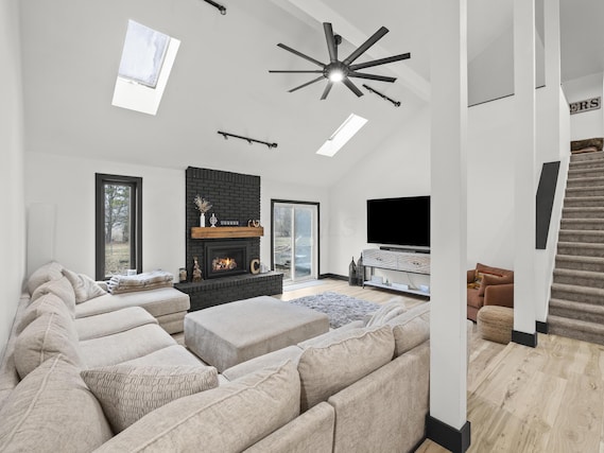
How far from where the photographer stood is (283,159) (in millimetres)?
5614

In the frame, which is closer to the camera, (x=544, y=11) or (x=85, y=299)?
(x=85, y=299)

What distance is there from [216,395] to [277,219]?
219 inches

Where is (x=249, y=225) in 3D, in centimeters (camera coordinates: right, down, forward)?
(-102, -2, 564)

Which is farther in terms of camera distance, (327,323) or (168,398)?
(327,323)

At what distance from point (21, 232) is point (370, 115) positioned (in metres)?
5.27

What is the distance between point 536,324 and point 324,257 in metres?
4.31

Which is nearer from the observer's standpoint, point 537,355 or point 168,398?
point 168,398

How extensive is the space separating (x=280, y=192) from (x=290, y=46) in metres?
3.11

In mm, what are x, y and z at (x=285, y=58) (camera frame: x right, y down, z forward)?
(-229, -2145, 3751)

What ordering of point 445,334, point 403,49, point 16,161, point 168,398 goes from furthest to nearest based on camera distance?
point 403,49 → point 16,161 → point 445,334 → point 168,398

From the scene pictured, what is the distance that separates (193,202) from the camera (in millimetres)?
4885

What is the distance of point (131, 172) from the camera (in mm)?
4272

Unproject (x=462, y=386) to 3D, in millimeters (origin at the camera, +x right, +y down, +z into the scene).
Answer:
(880, 885, 1668)

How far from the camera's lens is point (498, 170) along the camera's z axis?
5013 millimetres

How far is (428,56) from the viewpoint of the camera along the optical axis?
14.4ft

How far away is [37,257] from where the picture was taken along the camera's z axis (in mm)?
3313

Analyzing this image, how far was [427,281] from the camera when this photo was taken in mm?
5730

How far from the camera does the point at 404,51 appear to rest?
414 cm

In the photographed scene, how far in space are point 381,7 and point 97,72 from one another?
3138 millimetres

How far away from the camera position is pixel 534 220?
3046 millimetres

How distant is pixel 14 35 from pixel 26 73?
960 mm

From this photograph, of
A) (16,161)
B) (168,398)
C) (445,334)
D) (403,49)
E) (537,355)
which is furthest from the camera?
(403,49)
